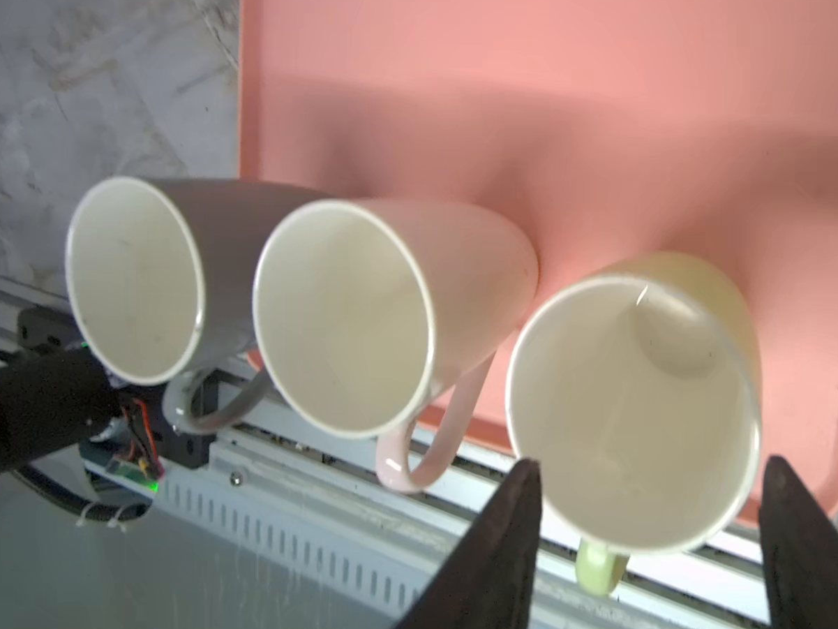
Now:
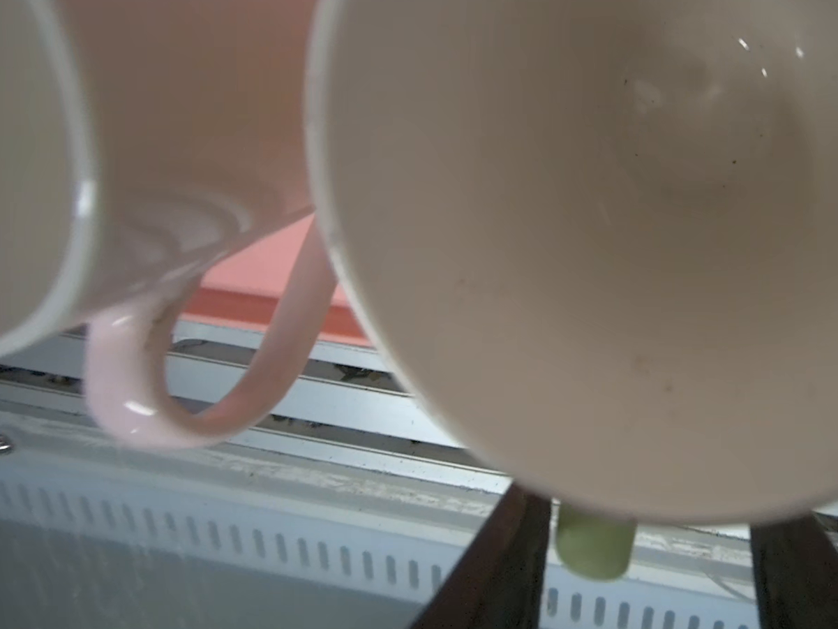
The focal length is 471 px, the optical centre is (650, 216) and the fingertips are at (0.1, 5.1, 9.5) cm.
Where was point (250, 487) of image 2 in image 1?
[377, 536]
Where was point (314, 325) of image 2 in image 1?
[462, 429]
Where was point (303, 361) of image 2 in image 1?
[455, 450]
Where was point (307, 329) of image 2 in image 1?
[458, 431]
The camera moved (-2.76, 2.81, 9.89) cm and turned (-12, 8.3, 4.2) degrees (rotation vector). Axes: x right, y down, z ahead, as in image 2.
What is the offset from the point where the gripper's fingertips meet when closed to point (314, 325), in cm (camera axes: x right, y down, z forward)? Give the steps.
In image 1: (462, 429)
Lens distortion: small
With the camera's turn undone = (462, 429) rotated by (12, -8.3, -4.2) degrees = (408, 344)
Shift in x = 408 - 314 = 94 px
Pixels from centre = 408 - 650 = -242 px
Depth = (focal length · move right - pixels from centre · move ahead) / shift = (471 · (-2.76) - (-242) · 9.89) / 94 = (-1299.96 - (-2393.38)) / 94 = 1093.42 / 94 = 11.6 cm
Right of the camera ≈ -8.3 cm
Down from the camera ≈ 2.5 cm
Offset = (right, down, depth) - fingertips = (-8.3, 2.5, 11.6) - (0.1, 5.1, 9.5) = (-8.4, -2.6, 2.1) cm
Between the fingers? no
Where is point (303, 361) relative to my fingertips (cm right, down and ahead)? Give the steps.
In image 1: (455, 450)
Lens distortion: small
With the camera's turn undone = (455, 450) rotated by (12, -8.3, -4.2) degrees = (404, 364)
Shift in x = 404 - 303 = 101 px
Pixels from centre = 404 - 650 = -246 px
Depth = (focal length · move right - pixels from centre · move ahead) / shift = (471 · (-2.76) - (-246) · 9.89) / 101 = (-1299.96 - (-2432.94)) / 101 = 1132.98 / 101 = 11.2 cm
Right of the camera ≈ -8.2 cm
Down from the camera ≈ 3.2 cm
Offset = (right, down, depth) - fingertips = (-8.2, 3.2, 11.2) - (0.1, 5.1, 9.5) = (-8.3, -1.9, 1.7) cm
Between the fingers? no
